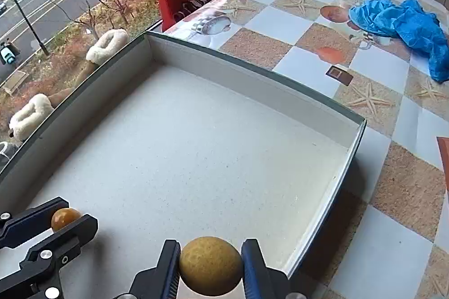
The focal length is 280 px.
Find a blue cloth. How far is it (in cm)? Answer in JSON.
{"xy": [407, 21], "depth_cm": 23.0}
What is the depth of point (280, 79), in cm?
18.6
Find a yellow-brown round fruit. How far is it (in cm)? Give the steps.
Location: (209, 265)
Opposite edges: (211, 236), (211, 296)
Span in the image = 296 − 236 = 60 px
Actual span ≈ 2.4 cm
Distance from the camera = focal length × actual span / span in the image = 280 × 2.4 / 60 = 11.2 cm
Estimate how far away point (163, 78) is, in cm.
24.2
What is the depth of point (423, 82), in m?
0.214
